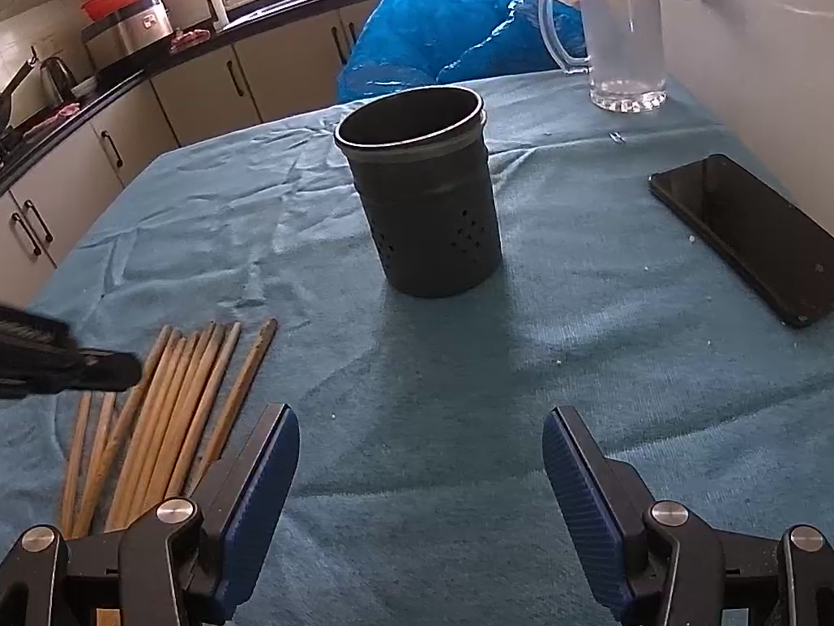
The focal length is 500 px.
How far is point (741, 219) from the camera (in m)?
0.267
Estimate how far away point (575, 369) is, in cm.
22.9
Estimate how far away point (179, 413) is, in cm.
25.6
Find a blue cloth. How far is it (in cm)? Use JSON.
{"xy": [509, 452], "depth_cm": 20.4}
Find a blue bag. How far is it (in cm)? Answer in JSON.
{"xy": [428, 22], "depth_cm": 75.7}
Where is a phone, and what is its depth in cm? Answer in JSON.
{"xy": [761, 237], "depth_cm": 25.0}
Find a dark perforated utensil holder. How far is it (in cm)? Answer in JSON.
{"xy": [428, 208], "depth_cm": 25.2}
